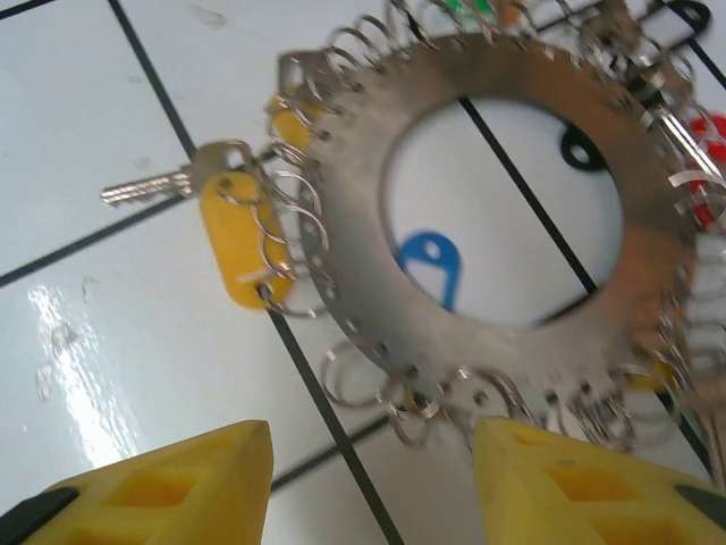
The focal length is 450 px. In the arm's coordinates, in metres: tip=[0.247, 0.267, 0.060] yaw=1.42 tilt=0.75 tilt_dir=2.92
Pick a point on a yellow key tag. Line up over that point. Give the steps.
Yellow key tag: at (233, 232)
Where the gripper would land: (361, 430)
Gap right in the picture ≈ -0.043 m
Gap up in the picture ≈ 0.064 m
Picture right, in the arm's axes = (cos(yaw), sin(yaw)) = (cos(1.42), sin(1.42)) = (0.150, 0.989)
Picture up, in the arm's axes = (-sin(yaw), cos(yaw)) = (-0.989, 0.150)
Move = gap right × picture right + gap up × picture up = -0.043 × (0.150, 0.989) + 0.064 × (-0.989, 0.150) = (-0.070, -0.033) m
Goal = tip + move = (0.247, 0.267) + (-0.070, -0.033) = (0.177, 0.234) m
Distance to move = √((-0.070)² + (-0.033)²) = 0.077 m
Lined up before moving (within 0.02 m)? 0.077 ≥ 0.02, so no
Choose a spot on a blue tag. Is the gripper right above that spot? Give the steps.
Blue tag: at (429, 249)
Where the gripper would land: (361, 430)
Gap right in the picture ≈ 0.023 m
Gap up in the picture ≈ 0.059 m
Picture right, in the arm's axes = (cos(yaw), sin(yaw)) = (cos(1.42), sin(1.42)) = (0.150, 0.989)
Picture up, in the arm's axes = (-sin(yaw), cos(yaw)) = (-0.989, 0.150)
Move = gap right × picture right + gap up × picture up = 0.023 × (0.150, 0.989) + 0.059 × (-0.989, 0.150) = (-0.055, 0.032) m
Goal = tip + move = (0.247, 0.267) + (-0.055, 0.032) = (0.192, 0.299) m
Distance to move = √((-0.055)² + 0.032²) = 0.064 m
Lined up (within 0.02 m)? 0.064 ≥ 0.02, so no
